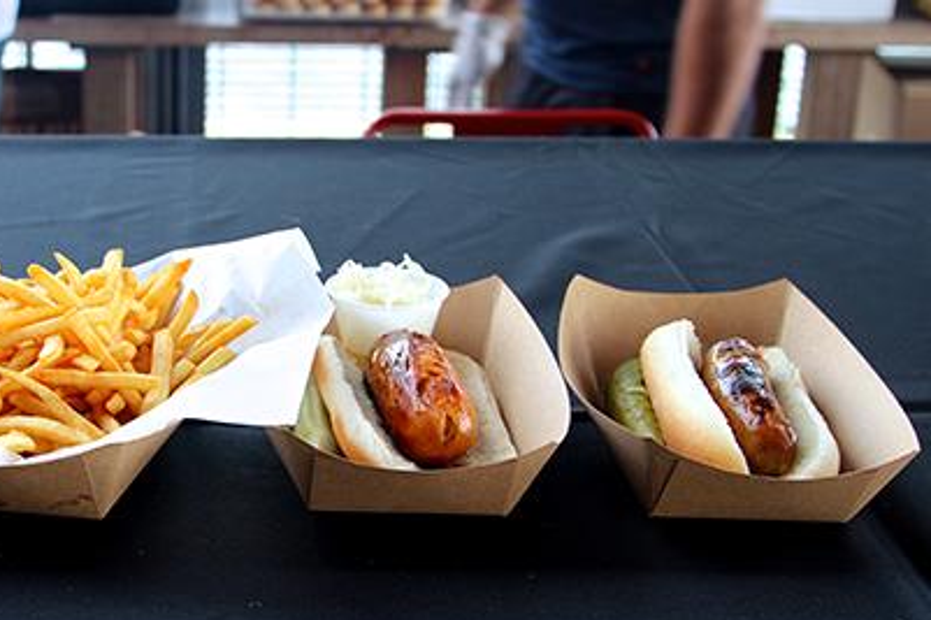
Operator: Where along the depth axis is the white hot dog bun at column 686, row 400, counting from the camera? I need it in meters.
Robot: 1.14 m.
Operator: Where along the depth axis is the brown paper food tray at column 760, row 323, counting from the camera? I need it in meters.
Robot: 1.27 m.
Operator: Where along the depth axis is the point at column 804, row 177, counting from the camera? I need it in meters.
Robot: 1.70 m.
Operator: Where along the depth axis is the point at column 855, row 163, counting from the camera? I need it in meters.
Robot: 1.73 m.
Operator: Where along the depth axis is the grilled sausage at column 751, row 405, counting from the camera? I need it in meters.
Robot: 1.13 m.
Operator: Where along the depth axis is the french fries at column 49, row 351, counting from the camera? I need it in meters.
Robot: 1.10 m.
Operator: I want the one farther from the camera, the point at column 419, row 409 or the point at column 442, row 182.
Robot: The point at column 442, row 182.
